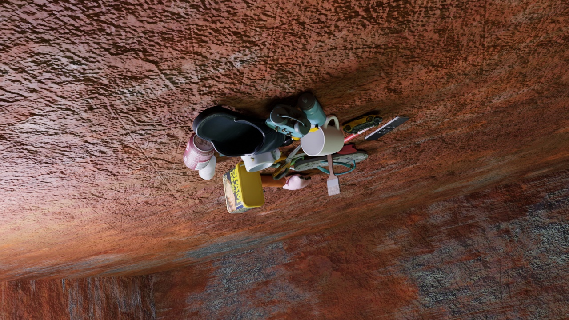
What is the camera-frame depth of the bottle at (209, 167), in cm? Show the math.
Opposite edges: (216, 157), (199, 175)
Real size across the view ≈ 6.5 cm
Apparent size = √((216 - 199)² + (175 - 157)²) = 25 px
Focal length ≈ 410 px
Depth = focal length × real size / apparent size = 410 × 6.5 / 25 = 106.6 cm
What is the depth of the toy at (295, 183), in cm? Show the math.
Opposite edges: (283, 185), (311, 180)
Real size across the view ≈ 9.9 cm
Apparent size = √((311 - 283)² + (185 - 180)²) = 28 px
Depth = focal length × real size / apparent size = 410 × 9.9 / 28 = 145.0 cm
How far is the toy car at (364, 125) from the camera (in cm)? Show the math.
Opposite edges: (343, 130), (381, 116)
Real size across the view ≈ 10.5 cm
Apparent size = √((381 - 343)² + (130 - 116)²) = 40 px
Depth = focal length × real size / apparent size = 410 × 10.5 / 40 = 107.6 cm
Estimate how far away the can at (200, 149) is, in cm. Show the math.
Opposite edges: (205, 140), (189, 168)
Real size across the view ≈ 7.7 cm
Apparent size = √((205 - 189)² + (168 - 140)²) = 32 px
Depth = focal length × real size / apparent size = 410 × 7.7 / 32 = 98.7 cm
